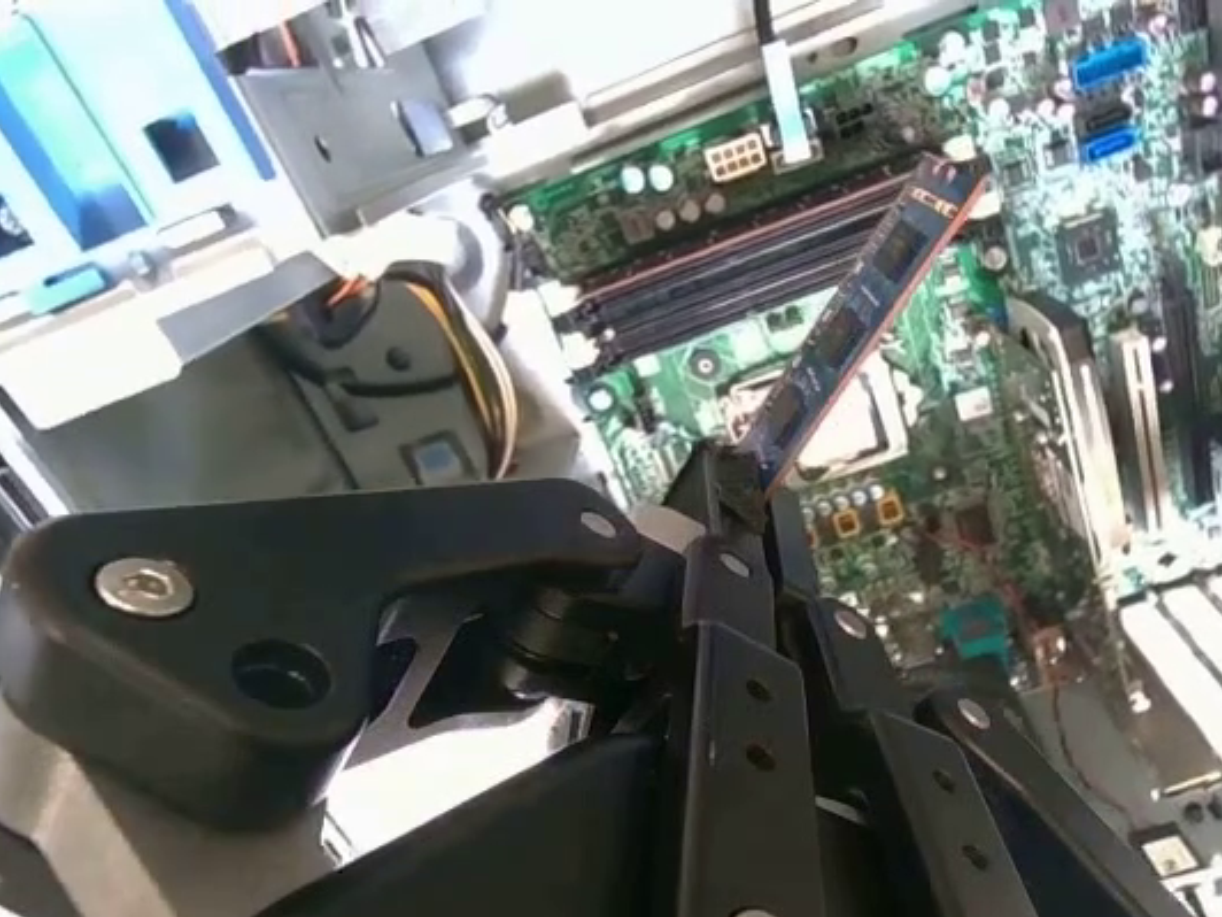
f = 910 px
Roughly how long would you say the ram is, in metres? Number only. 0.058
Which sits in front relative to the camera, the ram or the card? ram
